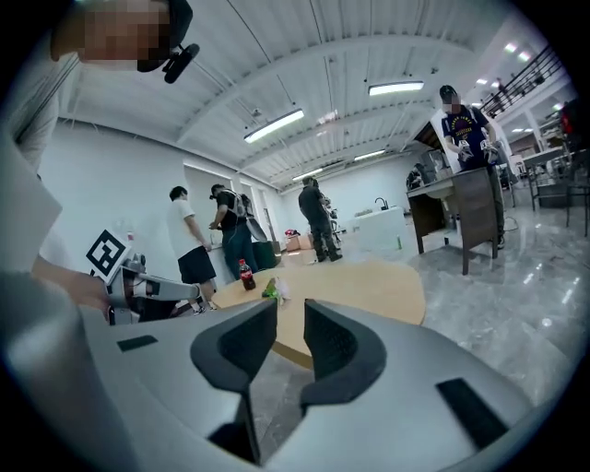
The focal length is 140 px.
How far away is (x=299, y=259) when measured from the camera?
3.296 metres

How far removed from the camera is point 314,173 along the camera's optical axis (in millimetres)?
5203

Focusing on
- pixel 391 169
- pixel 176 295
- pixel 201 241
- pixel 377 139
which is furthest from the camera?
pixel 391 169

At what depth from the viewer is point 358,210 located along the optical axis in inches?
198.46

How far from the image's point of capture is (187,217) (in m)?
1.333

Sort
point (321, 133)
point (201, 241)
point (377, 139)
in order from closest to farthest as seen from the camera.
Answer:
1. point (201, 241)
2. point (321, 133)
3. point (377, 139)

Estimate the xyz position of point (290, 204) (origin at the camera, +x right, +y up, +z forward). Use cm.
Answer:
(-8.1, 115.6, 561.2)

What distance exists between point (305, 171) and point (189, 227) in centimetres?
467.3

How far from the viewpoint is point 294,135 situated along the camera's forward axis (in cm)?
305.7

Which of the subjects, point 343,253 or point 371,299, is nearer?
point 371,299

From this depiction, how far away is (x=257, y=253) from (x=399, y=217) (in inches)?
108.98

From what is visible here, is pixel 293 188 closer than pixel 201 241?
No

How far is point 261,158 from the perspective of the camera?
11.212ft

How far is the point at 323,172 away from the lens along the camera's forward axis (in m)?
5.187

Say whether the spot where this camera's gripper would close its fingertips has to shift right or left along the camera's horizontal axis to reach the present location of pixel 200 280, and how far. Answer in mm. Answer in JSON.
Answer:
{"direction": "left", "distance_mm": 1036}

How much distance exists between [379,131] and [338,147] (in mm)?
1446

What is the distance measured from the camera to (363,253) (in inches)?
87.34

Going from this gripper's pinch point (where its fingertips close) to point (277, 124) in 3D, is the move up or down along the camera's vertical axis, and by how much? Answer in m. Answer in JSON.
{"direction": "up", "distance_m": 1.984}

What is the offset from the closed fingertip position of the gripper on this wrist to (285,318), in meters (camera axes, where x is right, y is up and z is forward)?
(-0.015, -0.195, 0.256)

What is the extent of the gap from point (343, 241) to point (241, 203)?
2.956 metres

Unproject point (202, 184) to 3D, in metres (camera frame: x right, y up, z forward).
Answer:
(-1.989, 1.047, 2.659)

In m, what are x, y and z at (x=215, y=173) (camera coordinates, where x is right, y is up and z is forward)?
(-1.910, 1.446, 3.021)

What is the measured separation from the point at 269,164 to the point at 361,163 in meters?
3.480

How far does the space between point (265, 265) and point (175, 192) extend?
211.2cm

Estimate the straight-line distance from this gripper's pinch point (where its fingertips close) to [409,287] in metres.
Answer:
0.397

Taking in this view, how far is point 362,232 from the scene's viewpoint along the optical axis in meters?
2.233

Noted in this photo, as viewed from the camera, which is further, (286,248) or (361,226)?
(286,248)
